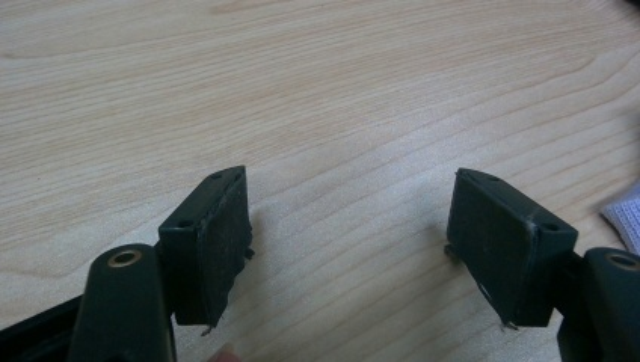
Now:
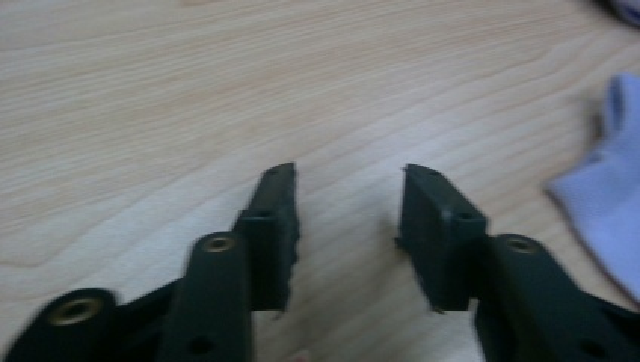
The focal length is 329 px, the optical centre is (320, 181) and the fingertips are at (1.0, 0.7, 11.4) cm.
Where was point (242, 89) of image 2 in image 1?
[272, 97]
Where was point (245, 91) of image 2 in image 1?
[276, 98]
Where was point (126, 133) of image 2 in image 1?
[153, 141]
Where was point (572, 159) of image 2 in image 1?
[626, 176]
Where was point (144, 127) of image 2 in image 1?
[171, 135]
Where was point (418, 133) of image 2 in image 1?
[457, 145]
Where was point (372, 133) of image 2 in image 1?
[408, 144]
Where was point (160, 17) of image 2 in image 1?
[189, 24]
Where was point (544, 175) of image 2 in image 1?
[595, 193]
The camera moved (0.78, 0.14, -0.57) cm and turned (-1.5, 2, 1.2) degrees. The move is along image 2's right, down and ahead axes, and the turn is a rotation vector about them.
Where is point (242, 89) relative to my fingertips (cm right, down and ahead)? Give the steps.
In image 1: (272, 97)
Lens distortion: small
With the camera's turn undone = (272, 97) rotated by (1.5, -2, -1.2) degrees = (258, 88)
Shift in x = 258 - 242 = 16 px
Pixels from centre = 258 - 320 = -62 px
Depth = (focal length * move right - pixels from centre * move ahead) / shift = (329 * 0.78 - (-62) * (-0.57)) / 16 = (256.62 - 35.34) / 16 = 221.28 / 16 = 13.8 cm
Right of the camera = (x - centre x) * depth / focal length = (242 - 320) * 13.8 / 329 = -3.3 cm
Down from the camera = (y - centre y) * depth / focal length = (89 - 181) * 13.8 / 329 = -3.9 cm
Offset = (right, down, depth) - fingertips = (-3.3, -3.9, 13.8) - (1.0, 0.7, 11.4) = (-4.3, -4.6, 2.4) cm
Would closing now pinch that exact spot? no
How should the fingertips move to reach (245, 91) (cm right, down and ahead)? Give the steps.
In image 1: (276, 98)
Lens distortion: small
With the camera's turn undone = (276, 98) rotated by (1.5, -2, -1.2) degrees = (262, 89)
Shift in x = 262 - 245 = 17 px
Pixels from centre = 262 - 320 = -58 px
Depth = (focal length * move right - pixels from centre * move ahead) / shift = (329 * 0.78 - (-58) * (-0.57)) / 17 = (256.62 - 33.06) / 17 = 223.56 / 17 = 13.2 cm
Right of the camera = (x - centre x) * depth / focal length = (245 - 320) * 13.2 / 329 = -3.0 cm
Down from the camera = (y - centre y) * depth / focal length = (91 - 181) * 13.2 / 329 = -3.6 cm
Offset = (right, down, depth) - fingertips = (-3.0, -3.6, 13.2) - (1.0, 0.7, 11.4) = (-4.0, -4.3, 1.8) cm
Would closing now pinch that exact spot? no
